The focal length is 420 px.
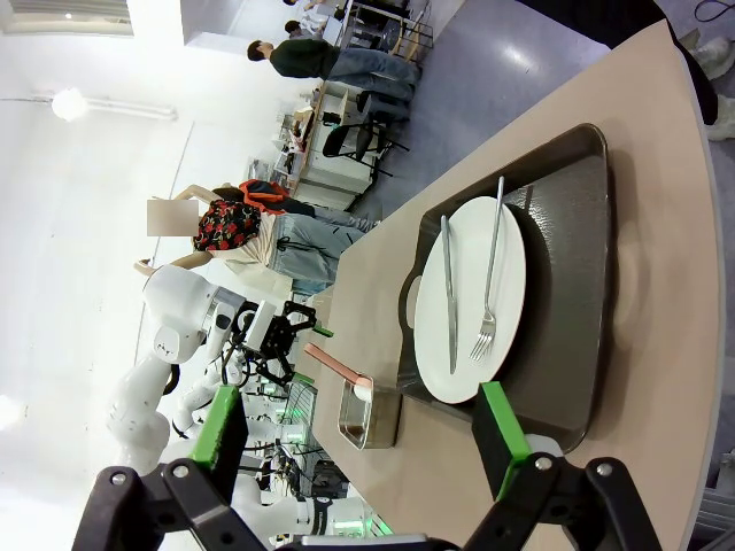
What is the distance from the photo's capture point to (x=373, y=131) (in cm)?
356.6

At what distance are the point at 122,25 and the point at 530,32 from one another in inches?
138.07

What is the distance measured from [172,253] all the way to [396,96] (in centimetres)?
264.1

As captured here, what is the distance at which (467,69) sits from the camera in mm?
2431

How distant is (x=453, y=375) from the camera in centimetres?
50.7

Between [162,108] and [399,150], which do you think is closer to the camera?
[399,150]

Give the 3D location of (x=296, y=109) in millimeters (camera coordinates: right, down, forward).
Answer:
(-739, -1784, 3988)

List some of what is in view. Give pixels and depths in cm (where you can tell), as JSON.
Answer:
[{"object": "tray", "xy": [574, 264], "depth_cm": 35.1}, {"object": "table", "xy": [655, 172], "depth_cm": 27.5}, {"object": "plate", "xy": [465, 346], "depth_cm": 49.5}, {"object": "pan", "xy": [370, 419]}]

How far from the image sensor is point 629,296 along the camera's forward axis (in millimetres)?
287

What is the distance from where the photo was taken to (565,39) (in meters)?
1.46

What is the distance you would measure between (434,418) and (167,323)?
467 millimetres

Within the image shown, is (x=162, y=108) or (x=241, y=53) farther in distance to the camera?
(x=162, y=108)

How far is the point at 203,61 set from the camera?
331.7 centimetres

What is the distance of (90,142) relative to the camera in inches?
141.88

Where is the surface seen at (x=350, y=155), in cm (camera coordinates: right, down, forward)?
(-16.5, -117.2, 370.2)

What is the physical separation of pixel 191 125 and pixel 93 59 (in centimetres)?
135.3

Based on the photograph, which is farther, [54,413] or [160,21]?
[54,413]

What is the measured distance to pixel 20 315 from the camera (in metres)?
3.29
